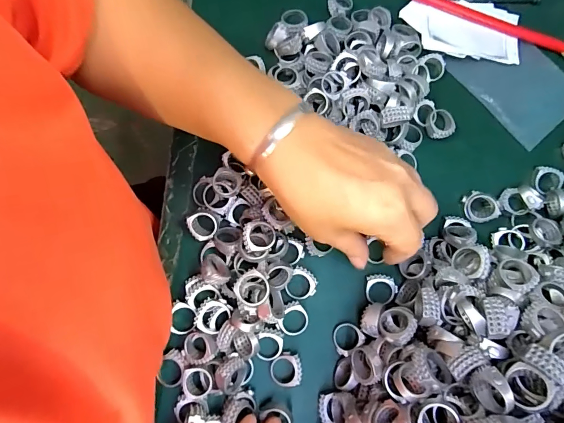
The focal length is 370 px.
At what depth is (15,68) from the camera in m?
0.149

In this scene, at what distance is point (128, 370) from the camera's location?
21.8cm

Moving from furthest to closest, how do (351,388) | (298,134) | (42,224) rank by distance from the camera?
(351,388) → (298,134) → (42,224)

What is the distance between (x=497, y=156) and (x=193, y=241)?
0.872 feet

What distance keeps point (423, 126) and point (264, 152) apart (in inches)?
6.90

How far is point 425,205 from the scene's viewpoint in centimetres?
23.5

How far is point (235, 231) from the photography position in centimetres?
30.0

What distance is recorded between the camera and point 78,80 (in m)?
0.237

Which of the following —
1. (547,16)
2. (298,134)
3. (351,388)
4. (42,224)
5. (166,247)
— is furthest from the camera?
(547,16)

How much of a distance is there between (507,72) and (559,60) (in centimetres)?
5.1

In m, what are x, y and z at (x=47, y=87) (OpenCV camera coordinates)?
(-0.104, -0.055, 0.167)

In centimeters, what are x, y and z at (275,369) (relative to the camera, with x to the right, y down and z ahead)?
(-0.4, 11.8, 28.4)

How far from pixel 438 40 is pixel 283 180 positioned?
21.7 centimetres

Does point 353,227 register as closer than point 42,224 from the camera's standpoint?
No

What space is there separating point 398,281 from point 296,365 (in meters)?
0.101

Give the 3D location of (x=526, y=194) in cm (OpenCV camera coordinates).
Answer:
(19.5, -1.3, 29.5)

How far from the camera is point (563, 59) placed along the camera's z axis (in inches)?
12.93

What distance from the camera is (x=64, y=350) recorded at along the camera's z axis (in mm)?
172

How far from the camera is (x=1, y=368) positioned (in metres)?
0.145

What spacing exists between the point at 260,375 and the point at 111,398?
11.1 centimetres

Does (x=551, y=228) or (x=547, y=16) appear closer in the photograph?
(x=551, y=228)

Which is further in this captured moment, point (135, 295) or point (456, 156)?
point (456, 156)

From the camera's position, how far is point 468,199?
0.996ft
